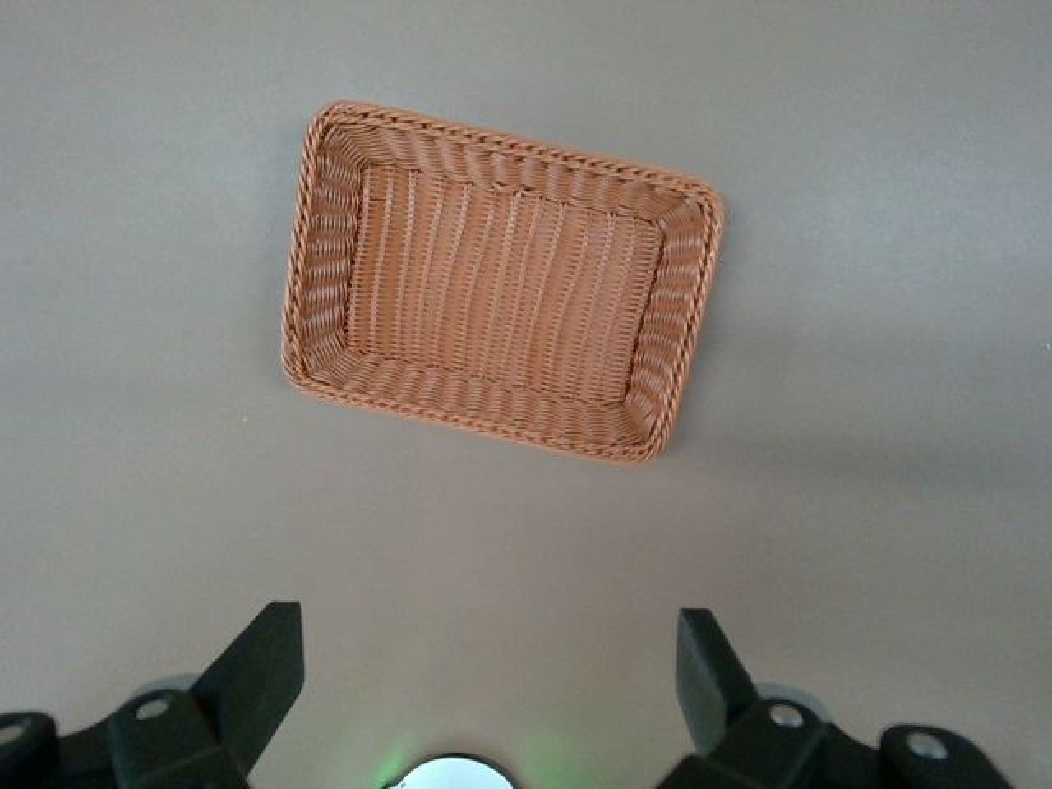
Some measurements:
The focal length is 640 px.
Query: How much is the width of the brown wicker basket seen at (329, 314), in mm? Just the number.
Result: 242
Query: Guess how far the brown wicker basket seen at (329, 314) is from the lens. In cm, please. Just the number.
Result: 57.9
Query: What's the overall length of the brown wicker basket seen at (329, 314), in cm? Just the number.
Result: 34.5
